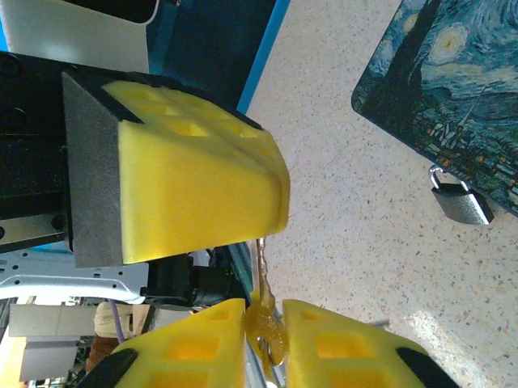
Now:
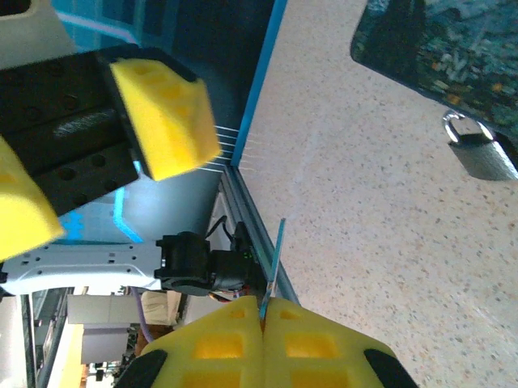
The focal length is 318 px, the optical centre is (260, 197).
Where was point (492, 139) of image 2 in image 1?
[468, 191]
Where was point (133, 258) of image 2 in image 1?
[120, 273]
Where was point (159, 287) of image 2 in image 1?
[140, 302]
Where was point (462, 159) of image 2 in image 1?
[441, 203]
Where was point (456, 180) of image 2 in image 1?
[434, 219]
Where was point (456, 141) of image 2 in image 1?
[437, 187]
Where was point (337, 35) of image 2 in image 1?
[328, 75]
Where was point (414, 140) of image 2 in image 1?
[398, 180]
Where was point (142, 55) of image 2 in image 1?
moved
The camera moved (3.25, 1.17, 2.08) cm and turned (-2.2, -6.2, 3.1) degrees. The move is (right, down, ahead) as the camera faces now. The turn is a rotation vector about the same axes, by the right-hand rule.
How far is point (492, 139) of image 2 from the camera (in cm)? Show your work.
Same point in image 1: (468, 191)
Lens distortion: small
Without the rotation = (468, 191) rotated by (2.2, 6.2, -3.1) degrees = (521, 165)
Parallax in x = 521 - 492 = 29 px
Pixels from centre = 521 - 260 = 261 px
Depth = (focal length * move right - pixels from centre * move ahead) / parallax = (318 * 3.25 - 261 * 2.08) / 29 = (1033.5 - 542.88) / 29 = 490.62 / 29 = 16.9 cm
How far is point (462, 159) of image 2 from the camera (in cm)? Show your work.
Same point in image 1: (441, 203)
Lens distortion: small
Without the rotation = (441, 203) rotated by (2.2, 6.2, -3.1) degrees = (490, 179)
Parallax in x = 490 - 462 = 28 px
Pixels from centre = 490 - 260 = 230 px
Depth = (focal length * move right - pixels from centre * move ahead) / parallax = (318 * 3.25 - 230 * 2.08) / 28 = (1033.5 - 478.4) / 28 = 555.1 / 28 = 19.8 cm
